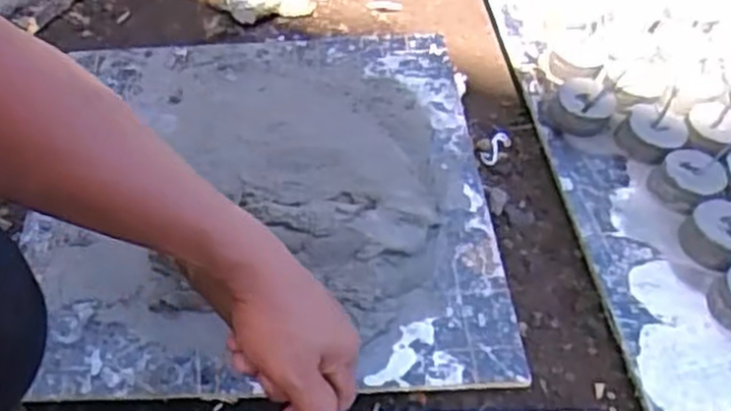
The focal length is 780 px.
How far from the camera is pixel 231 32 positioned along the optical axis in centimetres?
93.6

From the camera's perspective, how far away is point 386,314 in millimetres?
672

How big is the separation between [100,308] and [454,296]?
310 mm

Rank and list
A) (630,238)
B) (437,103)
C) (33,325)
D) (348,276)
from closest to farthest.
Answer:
1. (33,325)
2. (348,276)
3. (630,238)
4. (437,103)

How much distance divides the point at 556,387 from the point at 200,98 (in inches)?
17.96

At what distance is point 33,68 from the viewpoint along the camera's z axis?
0.393m

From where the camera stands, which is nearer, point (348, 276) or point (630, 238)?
point (348, 276)

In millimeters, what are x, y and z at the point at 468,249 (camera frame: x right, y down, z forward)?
(90, 38, 727)

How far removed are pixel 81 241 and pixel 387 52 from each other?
0.407 m

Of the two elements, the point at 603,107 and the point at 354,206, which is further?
the point at 603,107

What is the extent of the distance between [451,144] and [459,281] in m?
0.166

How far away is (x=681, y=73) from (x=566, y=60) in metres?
0.110

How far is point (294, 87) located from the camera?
85.0cm

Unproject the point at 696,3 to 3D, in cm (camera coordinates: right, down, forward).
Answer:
(36.6, -23.0, 92.3)

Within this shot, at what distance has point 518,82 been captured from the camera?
2.765 feet

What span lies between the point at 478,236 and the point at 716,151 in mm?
232

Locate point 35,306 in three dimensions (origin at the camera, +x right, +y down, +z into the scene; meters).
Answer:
(-0.183, 0.057, 0.415)

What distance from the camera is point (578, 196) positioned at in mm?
760

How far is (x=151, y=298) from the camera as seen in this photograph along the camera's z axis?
0.677 metres

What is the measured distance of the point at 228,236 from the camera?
468 millimetres

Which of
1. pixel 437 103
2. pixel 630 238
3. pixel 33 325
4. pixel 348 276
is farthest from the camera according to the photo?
pixel 437 103

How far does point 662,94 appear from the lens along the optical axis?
2.646ft

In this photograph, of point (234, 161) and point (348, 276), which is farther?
point (234, 161)
